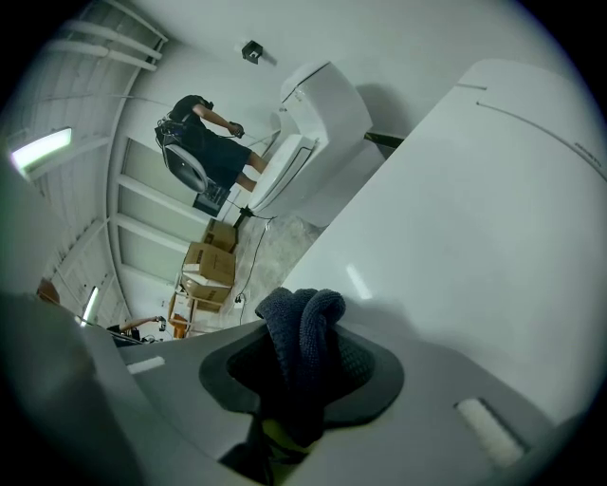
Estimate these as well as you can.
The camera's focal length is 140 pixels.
[request] Camera-to-surface at x=230, y=235 range?
a) 796 cm
b) 350 cm
c) 528 cm
d) 232 cm
[reply] d
[request] Is the camera closer to the dark knitted cloth seen at x=304, y=341 than to the surface at x=262, y=236?
a) Yes
b) No
[reply] a
[request] Compared to the surface at x=289, y=159, how much farther from the lens is the surface at x=283, y=265?
a) 59 cm
b) 34 cm
c) 104 cm
d) 182 cm
[reply] a
[request] What's the camera's distance to the surface at x=201, y=238?
a) 123 cm
b) 46 cm
c) 202 cm
d) 75 cm
[reply] c
